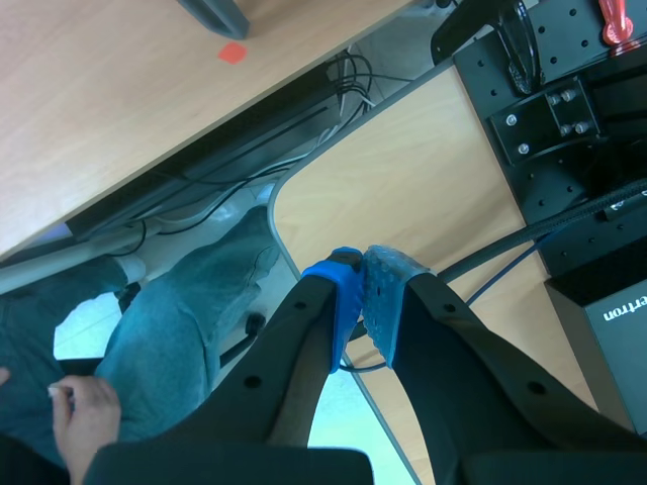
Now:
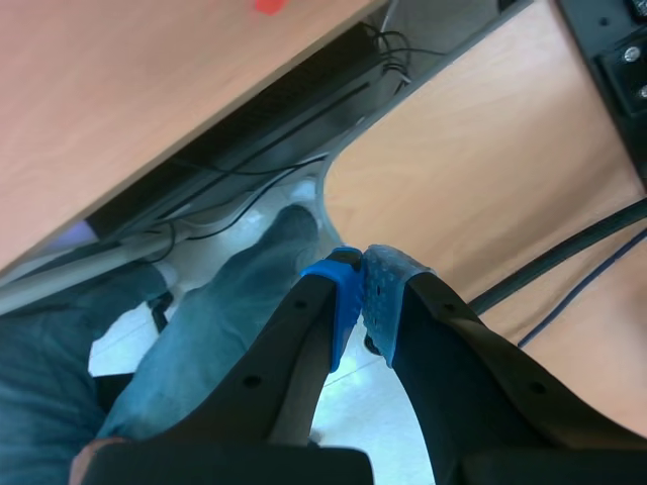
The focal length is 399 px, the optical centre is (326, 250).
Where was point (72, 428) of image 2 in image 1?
[40, 410]
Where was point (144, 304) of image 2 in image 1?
[110, 294]
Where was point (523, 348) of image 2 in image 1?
hidden
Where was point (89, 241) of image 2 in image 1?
[65, 237]
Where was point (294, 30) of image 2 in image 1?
[254, 76]
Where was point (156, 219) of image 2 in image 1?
[128, 219]
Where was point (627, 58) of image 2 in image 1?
[508, 122]
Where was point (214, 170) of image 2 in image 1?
[184, 179]
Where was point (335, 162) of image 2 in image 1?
[283, 187]
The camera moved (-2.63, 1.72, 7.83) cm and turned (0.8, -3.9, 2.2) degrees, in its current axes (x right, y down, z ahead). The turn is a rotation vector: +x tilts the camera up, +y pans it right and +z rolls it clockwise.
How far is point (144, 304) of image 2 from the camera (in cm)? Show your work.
Match in image 1: (110, 294)
Lens distortion: small
Without the rotation = (110, 294) rotated by (-0.8, 3.9, -2.2) degrees = (145, 306)
Disparity in y = 306 - 304 = 2 px, too small to triangulate
Estimated depth ≈ 119.4 cm
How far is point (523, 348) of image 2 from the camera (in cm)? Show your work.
Match in image 1: hidden, so can't triangulate
Estimated depth ≈ 36.9 cm
